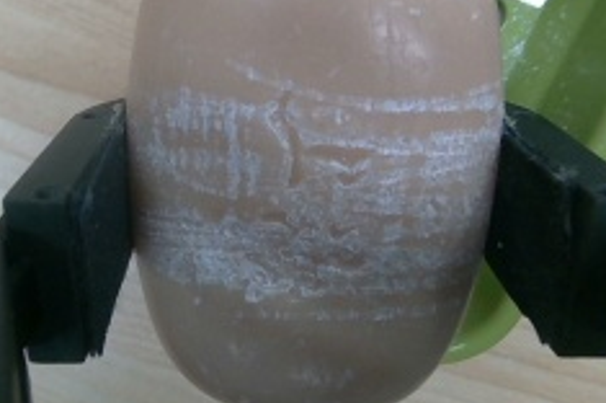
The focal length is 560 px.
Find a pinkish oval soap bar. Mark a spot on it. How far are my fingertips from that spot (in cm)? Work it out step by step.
Where the fingertips would meet: pixel (314, 153), depth ≈ 11.2 cm
Pinkish oval soap bar: pixel (313, 99), depth ≈ 6.2 cm
Ahead = object depth − fingertip depth = 6.2 − 11.2 = -5.0 cm
Right of the fingertips ≈ -0.4 cm
Down from the fingertips ≈ -0.9 cm
Total distance = √(ahead² + right² + down²) = √((-5.0)² + (-0.4)² + (-0.9)²) = 5.1 cm
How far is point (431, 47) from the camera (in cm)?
6.2
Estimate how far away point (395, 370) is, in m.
0.078
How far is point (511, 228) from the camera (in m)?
0.078
